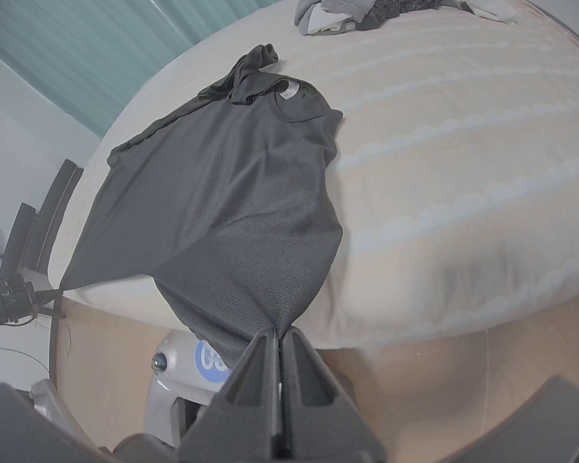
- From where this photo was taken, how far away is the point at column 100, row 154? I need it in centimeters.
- 62.8 centimeters.
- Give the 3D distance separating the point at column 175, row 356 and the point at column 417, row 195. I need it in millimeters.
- 488 millimeters.
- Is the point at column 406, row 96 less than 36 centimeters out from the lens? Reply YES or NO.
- YES.
